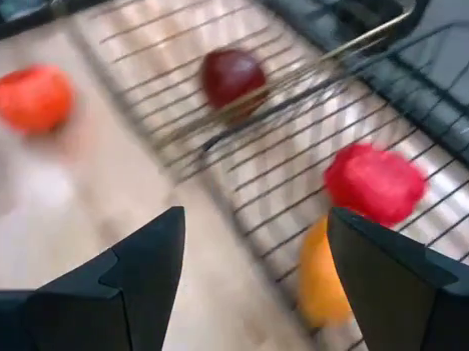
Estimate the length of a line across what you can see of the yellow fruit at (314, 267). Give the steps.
True size ~ 6.6 cm
Edge pixels: (306, 236), (329, 324)
Apparent size = sqrt((329 - 306)**2 + (324 - 236)**2) = 91 px
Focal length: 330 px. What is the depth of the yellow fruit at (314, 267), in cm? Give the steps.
Depth = focal length * true size / apparent size = 330 * 6.6 / 91 = 23.9 cm
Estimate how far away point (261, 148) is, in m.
0.366
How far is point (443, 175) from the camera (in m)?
0.345
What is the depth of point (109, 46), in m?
0.456
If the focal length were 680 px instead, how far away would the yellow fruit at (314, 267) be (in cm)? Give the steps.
Depth = focal length * true size / apparent size = 680 * 6.6 / 91 = 49.3 cm
